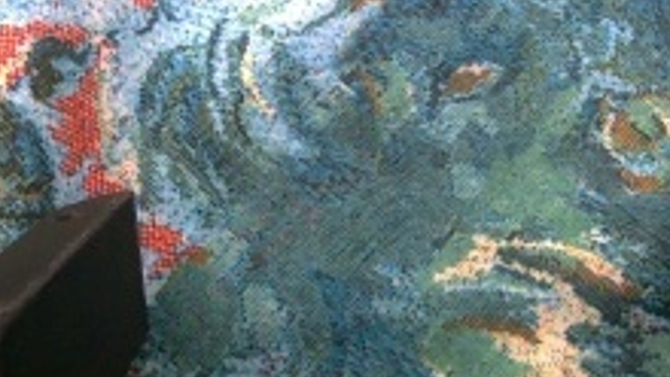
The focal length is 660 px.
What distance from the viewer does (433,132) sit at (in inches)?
4.24

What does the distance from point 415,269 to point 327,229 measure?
0.049ft

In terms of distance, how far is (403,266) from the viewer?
10.0cm

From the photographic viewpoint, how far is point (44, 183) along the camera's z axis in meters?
0.094

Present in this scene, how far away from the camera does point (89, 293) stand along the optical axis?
7.5cm

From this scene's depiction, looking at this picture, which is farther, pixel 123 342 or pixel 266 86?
pixel 266 86

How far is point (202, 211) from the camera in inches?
4.11

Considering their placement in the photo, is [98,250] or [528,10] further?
[528,10]

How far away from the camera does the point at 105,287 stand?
79 mm

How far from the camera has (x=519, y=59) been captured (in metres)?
0.112

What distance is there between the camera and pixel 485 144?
10.7 cm

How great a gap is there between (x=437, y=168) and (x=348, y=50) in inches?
1.04

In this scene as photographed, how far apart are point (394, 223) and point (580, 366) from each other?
34 mm

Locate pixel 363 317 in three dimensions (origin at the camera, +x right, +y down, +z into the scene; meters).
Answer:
(0.004, 0.019, 0.098)

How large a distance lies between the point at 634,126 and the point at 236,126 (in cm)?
6.6

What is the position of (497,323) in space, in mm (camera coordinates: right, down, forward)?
(24, 20, 97)

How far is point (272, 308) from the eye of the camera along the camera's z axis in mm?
99

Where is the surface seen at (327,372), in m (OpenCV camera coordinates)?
(-0.001, 0.027, 0.096)

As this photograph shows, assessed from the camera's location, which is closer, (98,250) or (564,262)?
(98,250)

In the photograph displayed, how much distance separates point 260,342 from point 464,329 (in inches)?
1.18
